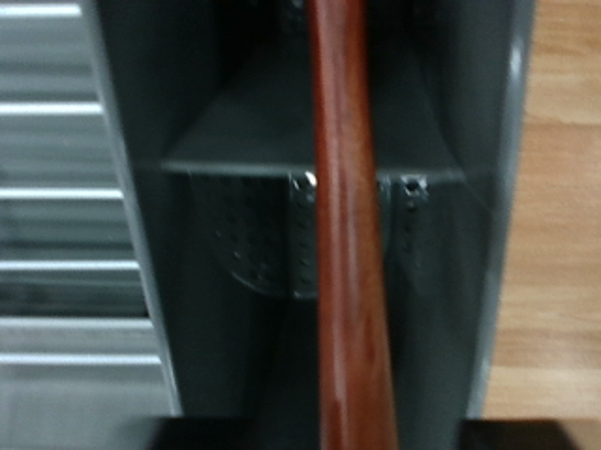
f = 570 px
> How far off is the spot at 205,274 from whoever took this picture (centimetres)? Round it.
12 centimetres
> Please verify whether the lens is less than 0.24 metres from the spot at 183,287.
Yes
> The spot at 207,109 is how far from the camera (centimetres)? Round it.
11 centimetres
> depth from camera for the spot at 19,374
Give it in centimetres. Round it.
20 centimetres
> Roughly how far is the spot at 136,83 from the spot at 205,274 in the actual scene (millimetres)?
48 millimetres
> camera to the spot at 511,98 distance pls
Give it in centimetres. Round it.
7 centimetres
